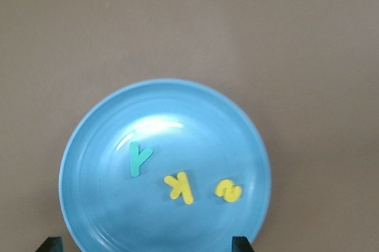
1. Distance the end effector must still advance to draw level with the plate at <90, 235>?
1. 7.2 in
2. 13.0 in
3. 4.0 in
3
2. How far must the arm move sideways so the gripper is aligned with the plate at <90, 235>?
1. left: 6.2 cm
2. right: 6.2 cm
1
